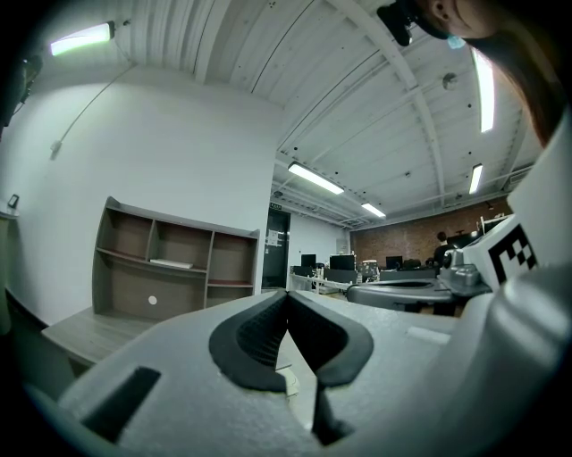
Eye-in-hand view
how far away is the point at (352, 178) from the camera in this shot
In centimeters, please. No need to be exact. approximately 276 centimetres
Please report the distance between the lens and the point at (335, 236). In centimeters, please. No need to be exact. approximately 541 centimetres
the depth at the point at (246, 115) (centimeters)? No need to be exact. approximately 105 centimetres
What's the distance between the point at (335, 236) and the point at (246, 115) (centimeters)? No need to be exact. approximately 521 centimetres
